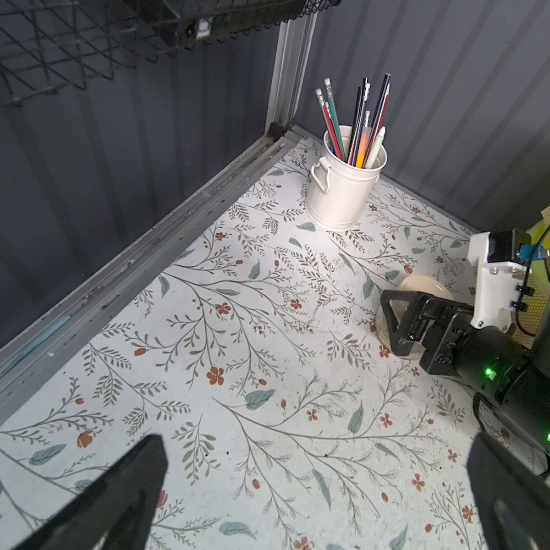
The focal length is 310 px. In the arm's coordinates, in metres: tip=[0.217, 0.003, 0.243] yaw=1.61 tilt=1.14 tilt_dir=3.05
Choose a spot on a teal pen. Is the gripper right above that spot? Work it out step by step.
Teal pen: at (332, 109)
Where the gripper would land: (244, 500)
Offset right in the picture ≈ 0.051 m
Offset up in the picture ≈ 0.403 m
Picture right, in the arm's axes = (cos(yaw), sin(yaw)) = (cos(1.61), sin(1.61)) = (-0.039, 0.999)
Picture up, in the arm's axes = (-sin(yaw), cos(yaw)) = (-0.999, -0.039)
Move = offset right × picture right + offset up × picture up = 0.051 × (-0.039, 0.999) + 0.403 × (-0.999, -0.039) = (-0.405, 0.035) m
Target = tip + move = (0.217, 0.003) + (-0.405, 0.035) = (-0.188, 0.038) m
Distance to move = √((-0.405)² + 0.035²) = 0.407 m
Lined up (within 0.02 m)? 0.407 ≥ 0.02, so no
